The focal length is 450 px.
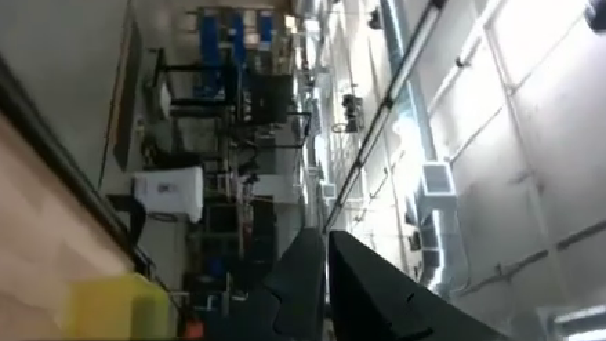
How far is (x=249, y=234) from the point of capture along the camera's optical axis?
5.434 m

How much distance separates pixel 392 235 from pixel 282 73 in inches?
90.10

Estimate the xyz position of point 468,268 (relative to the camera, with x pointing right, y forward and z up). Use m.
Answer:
(1.583, 4.349, -0.941)

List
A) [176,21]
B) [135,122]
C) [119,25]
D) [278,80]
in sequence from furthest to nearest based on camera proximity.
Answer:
1. [176,21]
2. [278,80]
3. [135,122]
4. [119,25]

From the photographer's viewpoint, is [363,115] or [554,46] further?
[363,115]

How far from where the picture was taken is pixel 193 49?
5.399 m

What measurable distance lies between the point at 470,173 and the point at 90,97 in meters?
3.324

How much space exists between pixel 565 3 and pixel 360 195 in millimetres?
2943

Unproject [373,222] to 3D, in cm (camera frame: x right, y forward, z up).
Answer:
(83.4, 539.9, -62.7)

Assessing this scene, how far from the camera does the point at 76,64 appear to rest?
273.3 centimetres

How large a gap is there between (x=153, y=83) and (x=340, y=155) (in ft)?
7.425

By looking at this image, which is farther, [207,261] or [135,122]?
[207,261]

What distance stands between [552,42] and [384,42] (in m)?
2.004

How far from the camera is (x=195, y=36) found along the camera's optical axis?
5.381 m

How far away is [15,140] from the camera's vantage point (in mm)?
364

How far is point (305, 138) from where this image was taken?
17.830 feet

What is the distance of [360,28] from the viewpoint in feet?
17.583

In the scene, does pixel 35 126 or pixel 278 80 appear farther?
pixel 278 80

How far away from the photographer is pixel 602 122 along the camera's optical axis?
9.305 feet

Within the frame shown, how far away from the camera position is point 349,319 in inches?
3.21

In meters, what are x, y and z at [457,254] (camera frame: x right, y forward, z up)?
(1.499, 4.412, -0.820)

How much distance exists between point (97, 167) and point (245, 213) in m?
2.507

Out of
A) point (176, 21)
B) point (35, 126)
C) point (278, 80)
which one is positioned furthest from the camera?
point (176, 21)
